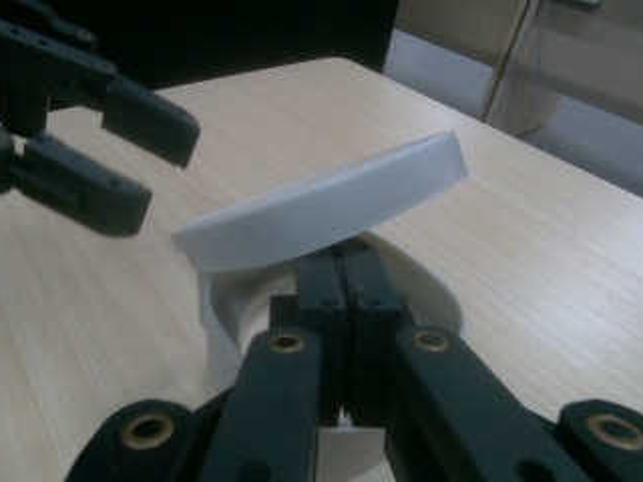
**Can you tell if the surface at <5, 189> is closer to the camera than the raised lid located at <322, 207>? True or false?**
False

